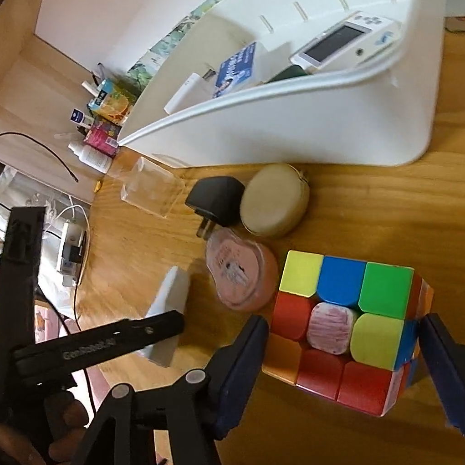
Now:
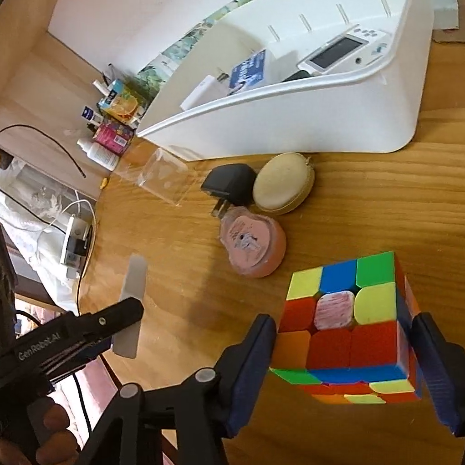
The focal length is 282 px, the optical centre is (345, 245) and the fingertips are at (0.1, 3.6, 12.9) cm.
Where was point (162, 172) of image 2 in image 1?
[147, 182]
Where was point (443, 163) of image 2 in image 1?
[463, 180]
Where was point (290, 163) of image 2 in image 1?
[281, 178]
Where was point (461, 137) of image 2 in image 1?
out of view
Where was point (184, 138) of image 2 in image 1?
[168, 145]
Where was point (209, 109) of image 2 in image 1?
[193, 114]
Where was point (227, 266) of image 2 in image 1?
[216, 293]
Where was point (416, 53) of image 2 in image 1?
[428, 46]
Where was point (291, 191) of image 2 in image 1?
[282, 213]
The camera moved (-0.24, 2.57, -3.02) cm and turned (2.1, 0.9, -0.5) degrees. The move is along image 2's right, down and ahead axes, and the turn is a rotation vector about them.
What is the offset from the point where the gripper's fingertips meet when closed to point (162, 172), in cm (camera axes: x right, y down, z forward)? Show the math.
In image 1: (147, 182)
Lens distortion: too large to triangulate
Estimated depth ≈ 25.8 cm
Right of the camera ≈ -20.3 cm
Down from the camera ≈ -8.2 cm
From the fingertips = (right, down, depth) - fingertips = (-20.3, -8.2, 25.8) - (0.1, 3.6, 12.9) = (-20.4, -11.8, 12.9) cm
Would closing now pinch that exact spot? no
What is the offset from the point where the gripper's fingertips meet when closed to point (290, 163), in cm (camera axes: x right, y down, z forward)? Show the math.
In image 1: (281, 178)
Lens distortion: small
Without the rotation = (281, 178) rotated by (-2.1, -0.9, 0.5) degrees = (277, 188)
Shift in y = 188 - 163 = 25 px
Pixels from centre = 188 - 245 = -57 px
Depth = (focal length * move down - pixels from centre * move ahead) / shift = (282 * 2.57 - (-57) * (-3.02)) / 25 = (724.74 - 172.14) / 25 = 552.6 / 25 = 22.1 cm
Right of the camera ≈ -4.5 cm
Down from the camera ≈ -6.8 cm
From the fingertips = (right, down, depth) - fingertips = (-4.5, -6.8, 22.1) - (0.1, 3.6, 12.9) = (-4.6, -10.4, 9.2) cm
Would closing now pinch that exact spot? no
